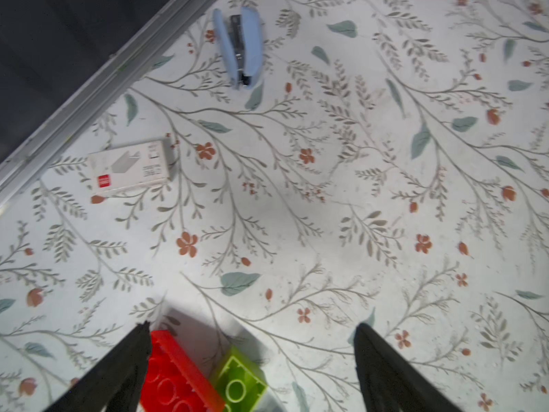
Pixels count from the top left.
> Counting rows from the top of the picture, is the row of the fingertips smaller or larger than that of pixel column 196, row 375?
The row number is smaller for the fingertips.
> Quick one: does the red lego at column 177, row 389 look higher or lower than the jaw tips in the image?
The red lego at column 177, row 389 is lower in the image.
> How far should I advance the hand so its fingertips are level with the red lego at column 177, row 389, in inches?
0.7 in along the approach axis.
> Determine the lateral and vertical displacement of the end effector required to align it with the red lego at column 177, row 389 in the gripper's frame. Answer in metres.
Move the gripper 0.045 m to the left and 0.076 m down.
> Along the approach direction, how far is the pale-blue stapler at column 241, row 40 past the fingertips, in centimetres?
That'd be 16.8 cm.
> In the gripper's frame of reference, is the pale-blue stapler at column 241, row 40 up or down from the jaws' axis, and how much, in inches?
Go 4.6 in up.
